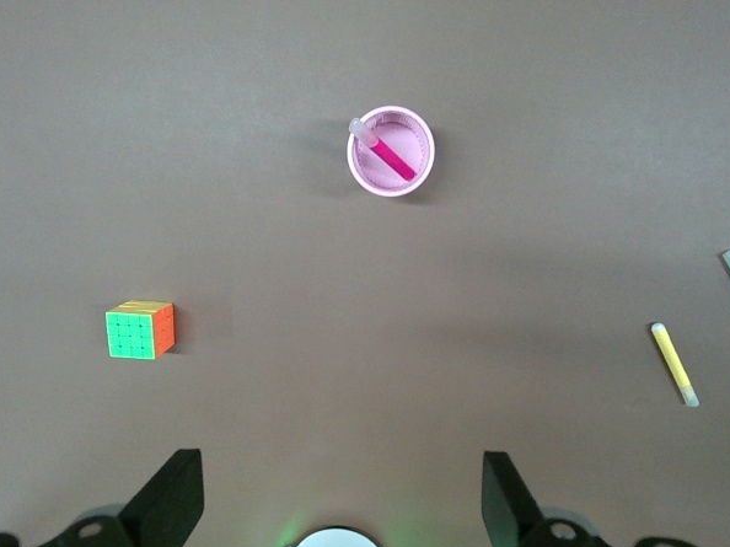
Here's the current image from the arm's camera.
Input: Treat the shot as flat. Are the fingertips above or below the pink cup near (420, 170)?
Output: Below.
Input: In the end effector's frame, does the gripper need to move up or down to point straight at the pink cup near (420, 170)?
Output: Up.
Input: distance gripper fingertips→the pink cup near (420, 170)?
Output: Approx. 42.4 cm.
